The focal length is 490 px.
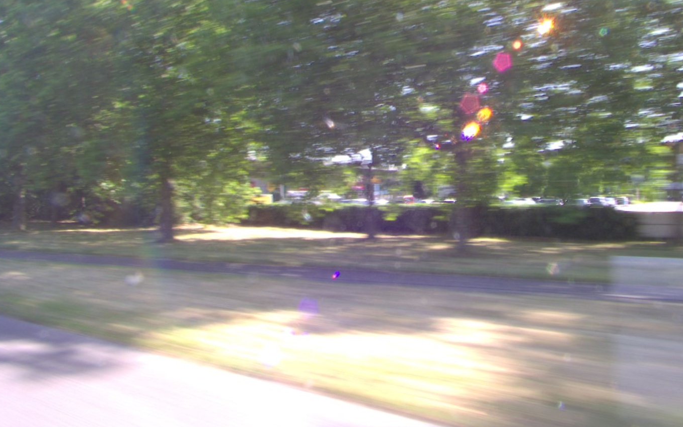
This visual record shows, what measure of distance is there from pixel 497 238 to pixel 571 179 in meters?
12.5

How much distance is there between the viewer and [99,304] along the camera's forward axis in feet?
24.7

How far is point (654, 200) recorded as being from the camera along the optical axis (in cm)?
2206

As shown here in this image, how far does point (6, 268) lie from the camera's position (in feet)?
43.2

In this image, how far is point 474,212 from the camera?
1046 inches

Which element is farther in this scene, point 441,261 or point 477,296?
point 441,261

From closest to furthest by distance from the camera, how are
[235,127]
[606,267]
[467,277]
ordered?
[467,277] < [606,267] < [235,127]

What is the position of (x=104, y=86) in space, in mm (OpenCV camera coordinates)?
(-9644, -4994, 21054)

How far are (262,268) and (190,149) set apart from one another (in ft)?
37.6

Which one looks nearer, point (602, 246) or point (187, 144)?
point (602, 246)

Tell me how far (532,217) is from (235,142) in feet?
47.9

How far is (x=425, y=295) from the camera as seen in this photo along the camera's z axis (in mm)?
8163

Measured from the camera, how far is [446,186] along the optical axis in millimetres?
26340

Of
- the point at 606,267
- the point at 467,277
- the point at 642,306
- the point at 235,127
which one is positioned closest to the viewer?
the point at 642,306

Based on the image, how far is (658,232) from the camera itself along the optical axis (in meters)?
20.3

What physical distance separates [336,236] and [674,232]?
56.4 feet

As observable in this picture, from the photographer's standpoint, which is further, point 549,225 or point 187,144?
point 187,144

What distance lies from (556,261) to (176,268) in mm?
10917

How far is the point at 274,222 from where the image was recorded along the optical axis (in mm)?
42684

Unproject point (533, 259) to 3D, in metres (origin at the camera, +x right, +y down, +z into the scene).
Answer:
(6.12, 1.41, 15.28)

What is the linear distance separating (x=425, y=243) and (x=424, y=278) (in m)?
12.0

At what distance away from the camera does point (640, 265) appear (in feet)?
39.6

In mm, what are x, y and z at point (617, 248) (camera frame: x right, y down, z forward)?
(10740, 1320, 18453)
